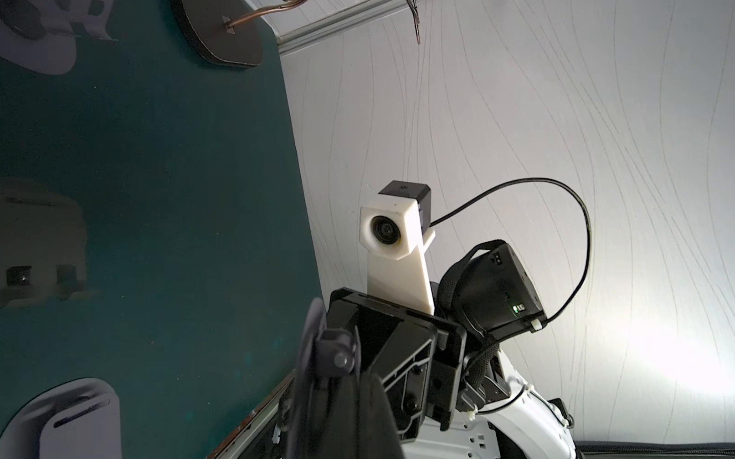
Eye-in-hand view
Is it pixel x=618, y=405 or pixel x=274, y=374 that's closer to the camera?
Pixel x=274, y=374
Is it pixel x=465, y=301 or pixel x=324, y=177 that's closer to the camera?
Pixel x=465, y=301
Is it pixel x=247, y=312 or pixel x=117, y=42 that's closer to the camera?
Pixel x=117, y=42
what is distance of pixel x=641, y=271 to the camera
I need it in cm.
63.2 cm
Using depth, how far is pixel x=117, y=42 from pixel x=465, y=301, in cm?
45.7 cm
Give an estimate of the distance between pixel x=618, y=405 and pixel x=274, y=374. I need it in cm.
70.1 cm
